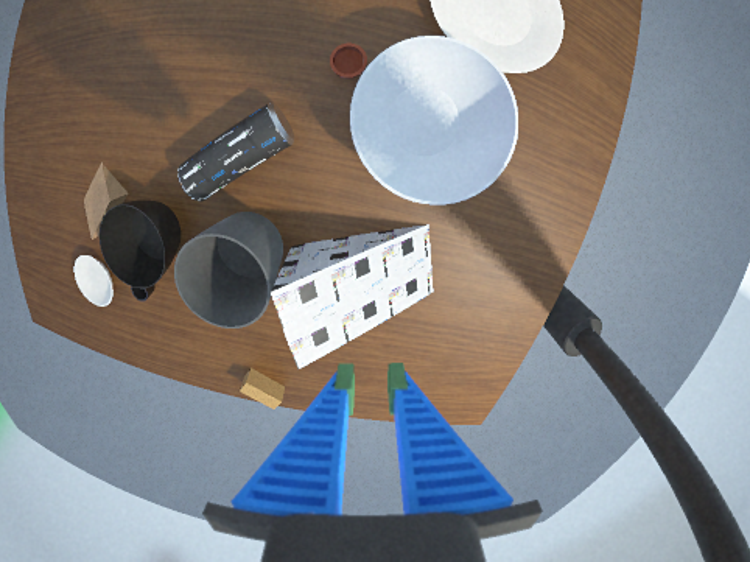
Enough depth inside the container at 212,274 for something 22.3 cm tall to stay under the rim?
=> No
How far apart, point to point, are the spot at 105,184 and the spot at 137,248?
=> ~10.4 cm
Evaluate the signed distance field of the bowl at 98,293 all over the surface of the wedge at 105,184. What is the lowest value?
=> ~4.7 cm
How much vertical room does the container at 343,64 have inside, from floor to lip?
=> ~1.5 cm
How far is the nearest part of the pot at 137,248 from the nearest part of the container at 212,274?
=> ~3.5 cm
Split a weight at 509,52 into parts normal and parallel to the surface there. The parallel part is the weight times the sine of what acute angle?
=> ~25 degrees
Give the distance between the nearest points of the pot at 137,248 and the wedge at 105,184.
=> ~1.7 cm
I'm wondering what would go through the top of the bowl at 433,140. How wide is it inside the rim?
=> ~16.1 cm
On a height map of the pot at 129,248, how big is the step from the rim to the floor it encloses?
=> ~6.2 cm
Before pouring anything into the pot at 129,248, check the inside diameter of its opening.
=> ~10.7 cm
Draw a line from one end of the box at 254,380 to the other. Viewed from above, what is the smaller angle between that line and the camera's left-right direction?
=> ~40 degrees
